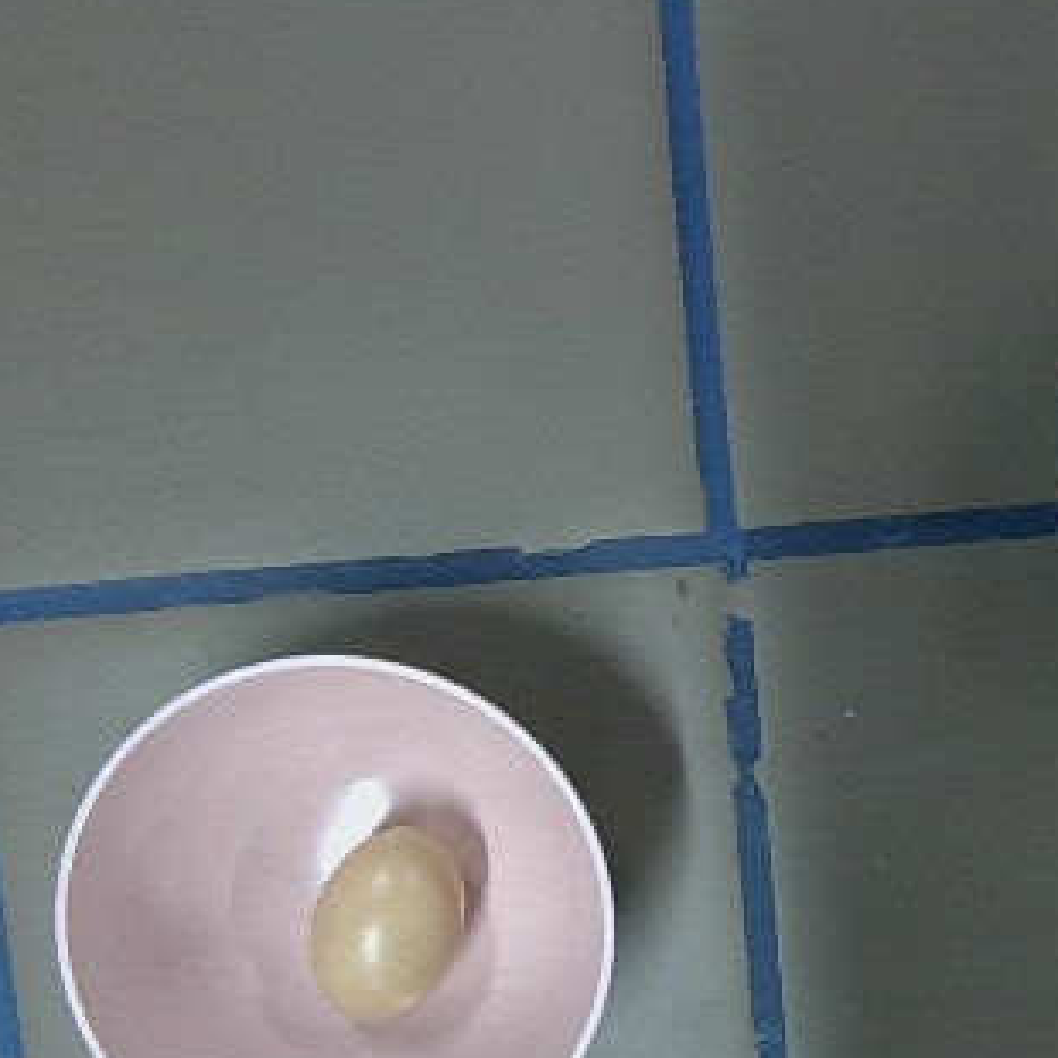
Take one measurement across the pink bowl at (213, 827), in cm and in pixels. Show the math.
Real span ≈ 15.0 cm
Opposite edges: (56, 924), (612, 924)
Span in pixels = 612 - 56 = 556 px
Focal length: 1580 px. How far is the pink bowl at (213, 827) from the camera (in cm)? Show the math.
Depth = focal length · real span / span in pixels = 1580 · 15.0 / 556 = 42.6 cm
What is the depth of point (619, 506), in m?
0.48
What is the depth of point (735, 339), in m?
0.48
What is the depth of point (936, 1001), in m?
0.50
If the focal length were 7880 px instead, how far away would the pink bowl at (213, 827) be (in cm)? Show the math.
Depth = focal length · real span / span in pixels = 7880 · 15.0 / 556 = 212.6 cm
